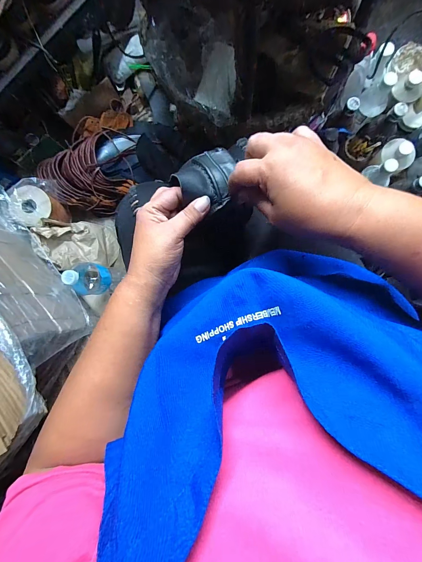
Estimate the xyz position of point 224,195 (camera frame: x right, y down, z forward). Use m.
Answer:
(0.015, -0.096, 0.291)

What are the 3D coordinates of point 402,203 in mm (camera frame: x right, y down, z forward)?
(142, -57, 193)

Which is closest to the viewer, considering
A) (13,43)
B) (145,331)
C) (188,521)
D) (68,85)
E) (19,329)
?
(188,521)

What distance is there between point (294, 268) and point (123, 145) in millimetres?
669

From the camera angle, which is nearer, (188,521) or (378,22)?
(188,521)

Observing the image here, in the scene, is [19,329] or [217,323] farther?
[19,329]

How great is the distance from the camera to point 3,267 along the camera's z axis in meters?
0.49

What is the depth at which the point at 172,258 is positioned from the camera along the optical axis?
0.27 m

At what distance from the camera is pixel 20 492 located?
0.21 metres

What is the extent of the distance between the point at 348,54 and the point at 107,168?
1.957 feet

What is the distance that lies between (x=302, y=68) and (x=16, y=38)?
1.900 ft

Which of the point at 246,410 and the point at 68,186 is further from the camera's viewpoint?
the point at 68,186

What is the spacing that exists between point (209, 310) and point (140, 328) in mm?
85

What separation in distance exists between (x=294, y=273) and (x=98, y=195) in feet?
2.11

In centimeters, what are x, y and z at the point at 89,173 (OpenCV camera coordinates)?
(-33.3, -29.3, 71.0)

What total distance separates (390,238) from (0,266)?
59.9 cm

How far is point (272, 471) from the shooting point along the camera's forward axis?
142mm

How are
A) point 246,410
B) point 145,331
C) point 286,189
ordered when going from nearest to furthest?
point 246,410 < point 286,189 < point 145,331

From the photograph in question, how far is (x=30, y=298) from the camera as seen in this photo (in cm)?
48.1

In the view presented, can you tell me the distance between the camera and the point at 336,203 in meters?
0.20

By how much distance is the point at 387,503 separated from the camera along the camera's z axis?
11.7 centimetres

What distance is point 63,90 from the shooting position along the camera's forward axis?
0.72 meters

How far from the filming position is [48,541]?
0.560 feet
